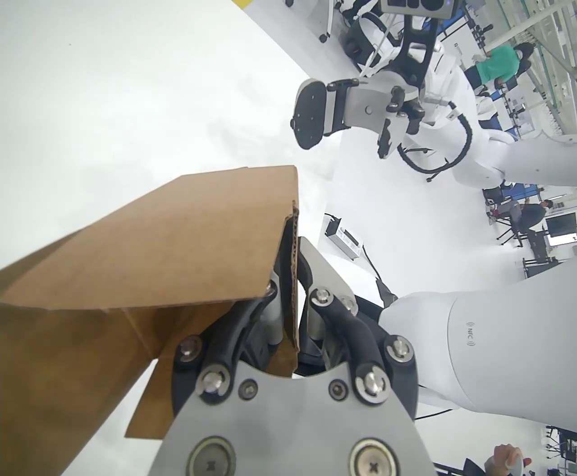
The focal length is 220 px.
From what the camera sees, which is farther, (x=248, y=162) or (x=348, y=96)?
(x=248, y=162)

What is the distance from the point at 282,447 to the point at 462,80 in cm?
41.8

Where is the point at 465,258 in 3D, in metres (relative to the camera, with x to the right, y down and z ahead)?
(2.141, 0.262, 2.638)

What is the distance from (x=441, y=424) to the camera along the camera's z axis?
5.157 ft

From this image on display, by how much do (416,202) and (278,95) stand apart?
2233 millimetres

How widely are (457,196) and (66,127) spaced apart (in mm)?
3893

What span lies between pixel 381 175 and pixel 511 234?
13.644ft

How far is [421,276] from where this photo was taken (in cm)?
197.2

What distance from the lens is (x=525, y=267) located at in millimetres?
4015

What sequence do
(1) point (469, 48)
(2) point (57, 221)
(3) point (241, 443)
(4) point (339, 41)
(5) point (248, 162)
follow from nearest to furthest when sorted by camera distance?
(3) point (241, 443) → (2) point (57, 221) → (5) point (248, 162) → (4) point (339, 41) → (1) point (469, 48)

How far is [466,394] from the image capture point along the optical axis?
13.03 inches

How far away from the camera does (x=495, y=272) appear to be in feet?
10.247

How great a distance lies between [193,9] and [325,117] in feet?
1.305

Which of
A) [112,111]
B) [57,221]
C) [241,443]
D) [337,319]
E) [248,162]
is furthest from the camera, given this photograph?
[248,162]

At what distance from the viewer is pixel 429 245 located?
2.204 m

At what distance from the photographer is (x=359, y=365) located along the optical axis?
62 millimetres

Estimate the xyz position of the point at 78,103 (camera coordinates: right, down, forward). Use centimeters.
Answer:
(-26.4, -16.4, 24.1)

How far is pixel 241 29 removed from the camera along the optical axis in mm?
435

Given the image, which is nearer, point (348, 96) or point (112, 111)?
point (348, 96)

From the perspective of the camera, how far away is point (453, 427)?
1.633 m

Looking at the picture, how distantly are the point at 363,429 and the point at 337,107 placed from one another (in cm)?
25.8

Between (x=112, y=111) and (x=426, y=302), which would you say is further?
(x=426, y=302)

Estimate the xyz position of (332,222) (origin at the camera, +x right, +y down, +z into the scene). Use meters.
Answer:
(0.230, -0.093, 1.322)
